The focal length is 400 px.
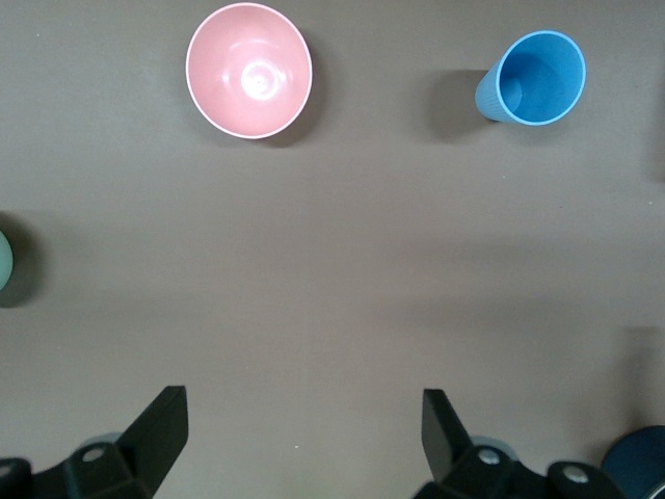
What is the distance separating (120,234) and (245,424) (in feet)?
1.05

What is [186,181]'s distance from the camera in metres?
0.51

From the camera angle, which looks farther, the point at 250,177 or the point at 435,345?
the point at 435,345

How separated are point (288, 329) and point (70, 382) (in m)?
0.33

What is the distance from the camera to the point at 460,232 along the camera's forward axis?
0.51 meters

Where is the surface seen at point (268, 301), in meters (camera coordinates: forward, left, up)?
(0.539, 0.089, -0.068)

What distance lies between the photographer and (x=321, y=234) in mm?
517

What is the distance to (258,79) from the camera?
46.6 centimetres

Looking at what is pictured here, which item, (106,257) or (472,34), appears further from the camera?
(106,257)

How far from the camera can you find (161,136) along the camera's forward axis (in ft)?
1.62

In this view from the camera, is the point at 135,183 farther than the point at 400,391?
No

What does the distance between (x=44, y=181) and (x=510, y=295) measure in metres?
0.62

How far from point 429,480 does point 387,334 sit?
0.25 meters

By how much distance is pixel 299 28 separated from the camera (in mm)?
463

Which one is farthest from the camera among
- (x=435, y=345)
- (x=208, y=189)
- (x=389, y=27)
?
(x=435, y=345)

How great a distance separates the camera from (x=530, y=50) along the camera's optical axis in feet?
1.32

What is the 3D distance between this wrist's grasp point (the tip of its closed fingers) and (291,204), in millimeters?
368

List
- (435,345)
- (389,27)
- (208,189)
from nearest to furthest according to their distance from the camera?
1. (389,27)
2. (208,189)
3. (435,345)

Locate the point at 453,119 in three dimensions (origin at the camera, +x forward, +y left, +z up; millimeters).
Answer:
(482, -142, 159)

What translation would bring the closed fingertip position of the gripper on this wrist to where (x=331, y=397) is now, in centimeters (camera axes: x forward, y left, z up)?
(40.7, -0.6, -14.9)

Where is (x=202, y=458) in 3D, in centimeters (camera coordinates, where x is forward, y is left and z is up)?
(60.1, 20.1, -31.3)

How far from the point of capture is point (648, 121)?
47.7 cm

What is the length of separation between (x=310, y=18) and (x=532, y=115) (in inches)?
10.74

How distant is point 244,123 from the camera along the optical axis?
46.2cm

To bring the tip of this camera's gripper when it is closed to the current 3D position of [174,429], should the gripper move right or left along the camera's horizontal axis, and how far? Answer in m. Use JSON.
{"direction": "left", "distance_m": 0.045}

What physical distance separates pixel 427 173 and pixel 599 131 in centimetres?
21.1

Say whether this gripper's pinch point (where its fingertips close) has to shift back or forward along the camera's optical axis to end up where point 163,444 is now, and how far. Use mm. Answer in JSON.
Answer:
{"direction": "back", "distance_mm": 35}
